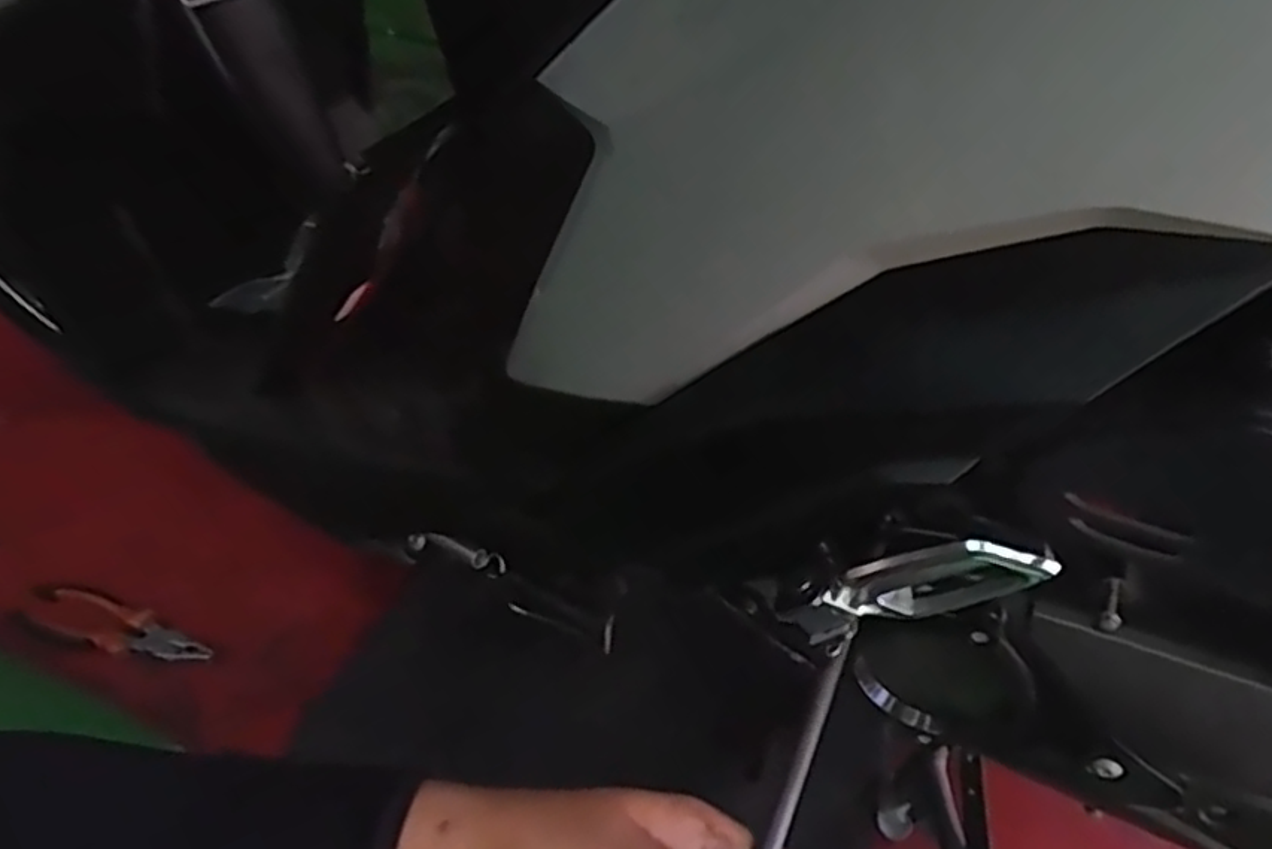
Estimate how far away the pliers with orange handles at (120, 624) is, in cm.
78.2
